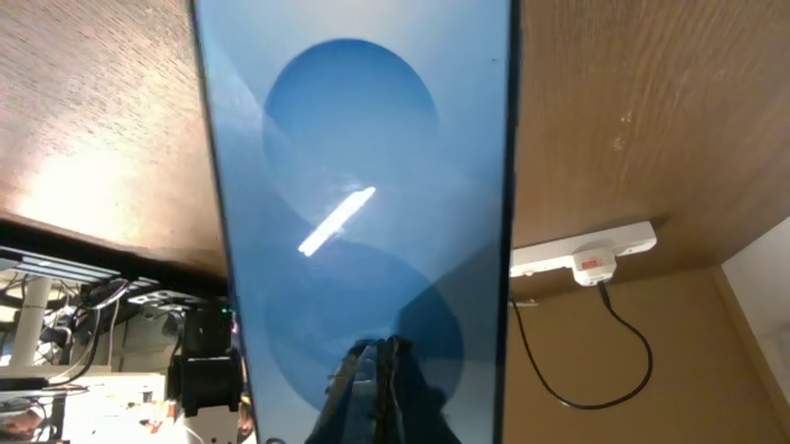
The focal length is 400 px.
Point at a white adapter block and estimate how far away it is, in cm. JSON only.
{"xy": [630, 239], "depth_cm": 50.9}
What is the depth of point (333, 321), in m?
0.096
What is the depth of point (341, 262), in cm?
9.3
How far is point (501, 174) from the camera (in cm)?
8.2
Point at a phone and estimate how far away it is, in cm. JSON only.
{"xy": [361, 88], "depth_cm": 8.0}
